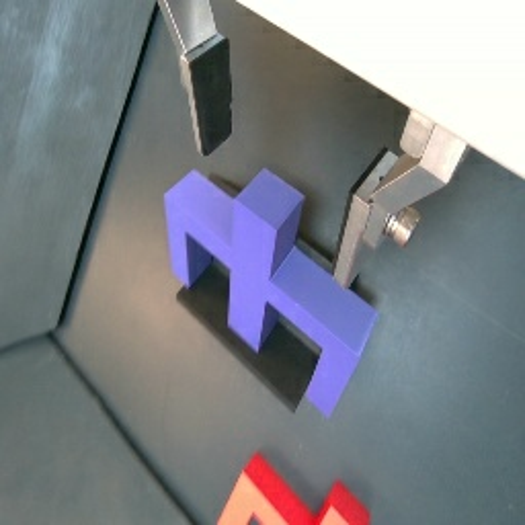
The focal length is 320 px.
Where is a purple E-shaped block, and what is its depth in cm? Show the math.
Position in the image: (253, 234)
Endpoints: (182, 180), (359, 351)
Span in pixels = √((359 - 182)² + (351 - 180)²) = 246 px
Physical span ≈ 15.3 cm
Depth = focal length × physical span / span in pixels = 320 × 15.3 / 246 = 19.9 cm
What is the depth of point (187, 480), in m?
0.314
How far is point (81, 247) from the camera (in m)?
0.373
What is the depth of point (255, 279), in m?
0.207
